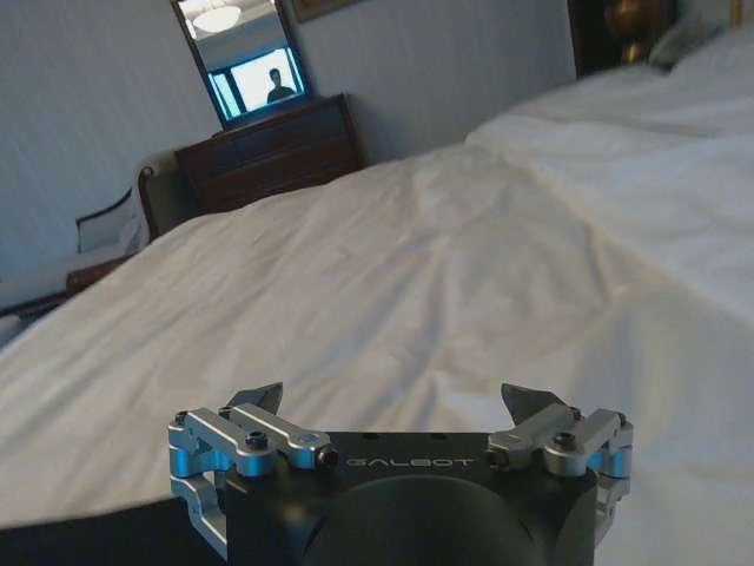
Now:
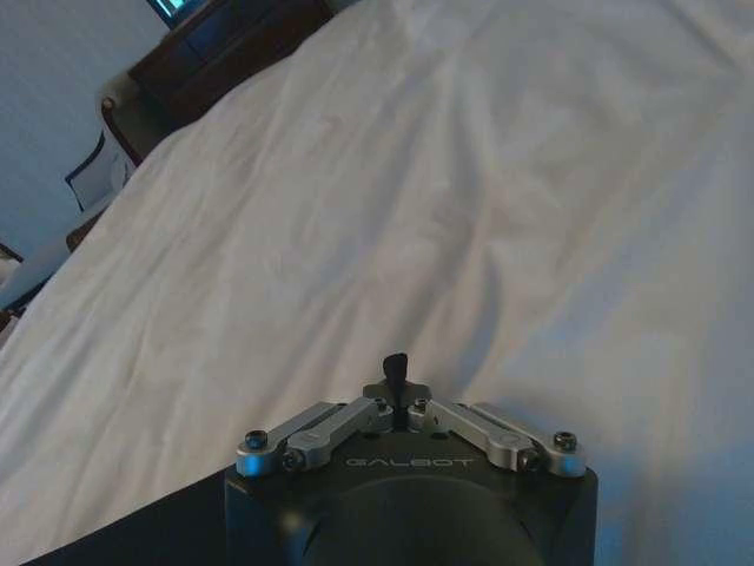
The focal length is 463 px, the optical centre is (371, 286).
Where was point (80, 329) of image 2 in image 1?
[85, 357]
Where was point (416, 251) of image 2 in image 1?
[386, 365]
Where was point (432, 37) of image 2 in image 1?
[436, 216]
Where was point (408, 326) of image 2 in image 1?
[368, 412]
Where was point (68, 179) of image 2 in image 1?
[79, 222]
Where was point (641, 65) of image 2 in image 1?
[559, 284]
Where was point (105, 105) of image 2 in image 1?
[144, 172]
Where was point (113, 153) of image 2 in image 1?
[132, 212]
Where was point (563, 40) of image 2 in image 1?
[520, 251]
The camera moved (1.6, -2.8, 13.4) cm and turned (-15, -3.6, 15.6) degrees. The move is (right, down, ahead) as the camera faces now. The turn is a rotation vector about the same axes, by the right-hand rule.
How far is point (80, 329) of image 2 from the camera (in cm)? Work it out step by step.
Match in image 1: (85, 357)
Lens distortion: small
With the camera's turn undone = (85, 357) rotated by (15, 3.6, -15.6) degrees = (142, 302)
Shift in x = 142 - 80 = 62 px
Pixels from centre = 142 - 371 = -229 px
Depth = (focal length × move right - pixels from centre × move ahead) / shift = (463 × 1.6 - (-229) × 13.4) / 62 = (740.8 - (-3068.6)) / 62 = 3809.4 / 62 = 61.4 cm
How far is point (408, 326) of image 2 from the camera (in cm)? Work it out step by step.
Match in image 1: (368, 412)
Lens distortion: small
With the camera's turn undone = (368, 412) rotated by (15, 3.6, -15.6) degrees = (413, 282)
Shift in y = 282 - 326 = -44 px
Pixels from centre = 282 - 286 = -4 px
Depth = (focal length × move down - pixels from centre × move ahead) / shift = (463 × (-2.8) - (-4) × 13.4) / (-44) = (-1296.4 - (-53.6)) / (-44) = -1242.8 / (-44) = 28.2 cm
